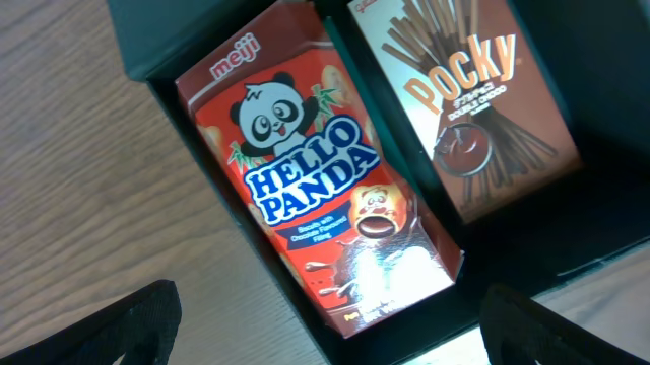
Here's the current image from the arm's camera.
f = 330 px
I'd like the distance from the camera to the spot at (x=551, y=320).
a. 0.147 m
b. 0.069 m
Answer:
b.
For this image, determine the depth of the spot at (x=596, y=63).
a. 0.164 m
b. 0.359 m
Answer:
a.
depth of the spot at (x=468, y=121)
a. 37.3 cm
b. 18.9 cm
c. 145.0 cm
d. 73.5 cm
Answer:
b.
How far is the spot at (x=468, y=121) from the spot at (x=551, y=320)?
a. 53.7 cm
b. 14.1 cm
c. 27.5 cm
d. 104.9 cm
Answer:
b.
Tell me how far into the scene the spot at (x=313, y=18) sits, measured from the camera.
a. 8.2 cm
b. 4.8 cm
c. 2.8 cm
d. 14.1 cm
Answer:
d.
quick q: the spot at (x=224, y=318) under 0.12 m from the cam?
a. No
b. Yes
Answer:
a.
